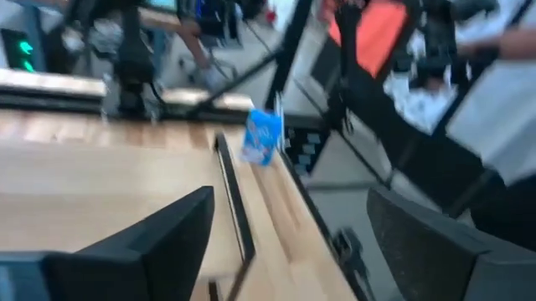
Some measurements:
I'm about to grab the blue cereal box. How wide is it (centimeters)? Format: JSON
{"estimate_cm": 7.7}
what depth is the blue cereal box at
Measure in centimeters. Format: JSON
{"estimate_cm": 59.9}
